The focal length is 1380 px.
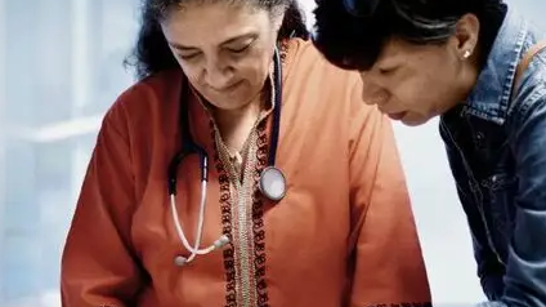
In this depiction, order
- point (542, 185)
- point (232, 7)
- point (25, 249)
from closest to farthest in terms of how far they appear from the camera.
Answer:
point (542, 185) → point (232, 7) → point (25, 249)

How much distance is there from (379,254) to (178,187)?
348 mm

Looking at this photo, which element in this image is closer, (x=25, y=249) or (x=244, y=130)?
(x=244, y=130)

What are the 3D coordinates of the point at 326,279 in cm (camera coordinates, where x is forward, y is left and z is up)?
(220, -9, -20)

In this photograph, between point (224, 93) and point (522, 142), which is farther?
point (224, 93)

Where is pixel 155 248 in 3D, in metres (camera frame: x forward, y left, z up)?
(2.22, 0.19, -0.15)

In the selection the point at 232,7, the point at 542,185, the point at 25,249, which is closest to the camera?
the point at 542,185

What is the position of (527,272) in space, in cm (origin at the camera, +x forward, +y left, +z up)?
(171, -31, -15)

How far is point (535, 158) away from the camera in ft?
5.66

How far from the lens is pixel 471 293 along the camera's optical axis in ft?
12.2

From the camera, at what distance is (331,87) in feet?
7.56

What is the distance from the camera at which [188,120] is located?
2312mm

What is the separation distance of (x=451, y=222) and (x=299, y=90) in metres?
1.52

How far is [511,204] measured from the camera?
6.16 ft

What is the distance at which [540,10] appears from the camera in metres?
3.98

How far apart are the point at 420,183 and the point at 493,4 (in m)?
1.88

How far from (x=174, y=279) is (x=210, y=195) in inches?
5.9

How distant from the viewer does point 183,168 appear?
227 centimetres

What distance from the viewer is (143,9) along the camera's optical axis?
2306 mm

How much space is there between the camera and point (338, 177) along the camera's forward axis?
2.22 m

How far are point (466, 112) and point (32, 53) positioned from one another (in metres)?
1.57

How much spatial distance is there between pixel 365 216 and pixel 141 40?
0.51 m

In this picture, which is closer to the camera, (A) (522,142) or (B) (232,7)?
(A) (522,142)
